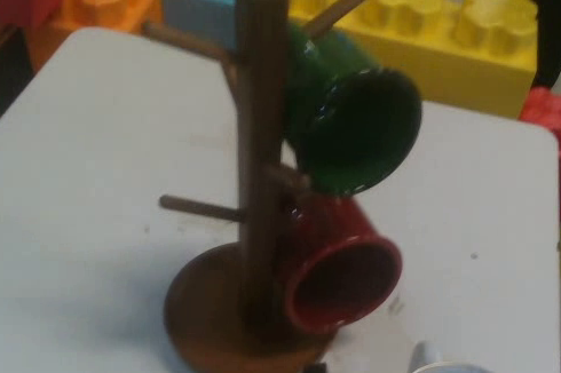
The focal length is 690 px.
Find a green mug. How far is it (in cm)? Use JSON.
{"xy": [353, 109], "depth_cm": 44.4}
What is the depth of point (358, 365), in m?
0.585
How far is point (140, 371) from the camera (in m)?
0.555
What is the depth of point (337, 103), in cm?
40.4
